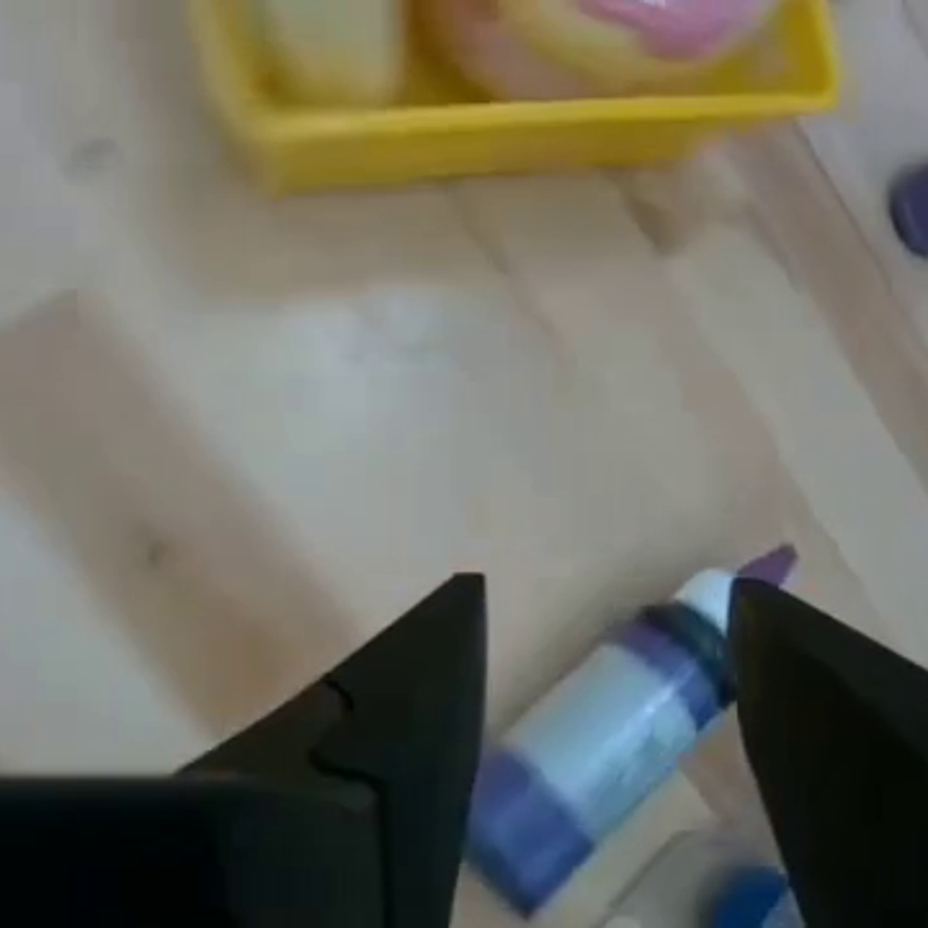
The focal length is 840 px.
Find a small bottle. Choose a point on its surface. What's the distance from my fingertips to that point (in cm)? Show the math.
Where the fingertips would meet: pixel (613, 609), depth ≈ 10.9 cm
Small bottle: pixel (591, 748), depth ≈ 19.3 cm
Forward = object depth − fingertip depth = 19.3 − 10.9 = 8.4 cm
Right of the fingertips ≈ 0.3 cm
Down from the fingertips ≈ 4.7 cm
Straight-line distance = √(forward² + right² + down²) = √(8.4² + 0.3² + 4.7²) = 9.6 cm
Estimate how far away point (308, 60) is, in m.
0.162
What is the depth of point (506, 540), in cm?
22.6
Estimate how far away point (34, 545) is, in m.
0.181
